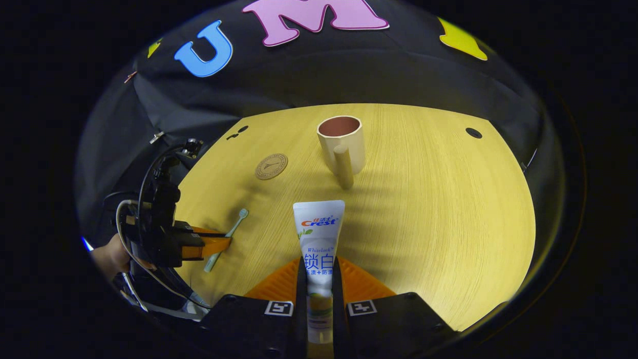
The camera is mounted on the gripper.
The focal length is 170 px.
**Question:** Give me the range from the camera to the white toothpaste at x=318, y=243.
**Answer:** 12.9 cm

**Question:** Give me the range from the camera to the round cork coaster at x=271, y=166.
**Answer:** 40.6 cm

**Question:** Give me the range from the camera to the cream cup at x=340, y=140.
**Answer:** 25.2 cm

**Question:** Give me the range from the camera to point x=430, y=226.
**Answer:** 20.1 cm

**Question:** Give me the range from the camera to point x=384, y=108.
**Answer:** 46.6 cm

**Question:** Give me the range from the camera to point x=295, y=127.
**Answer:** 51.7 cm

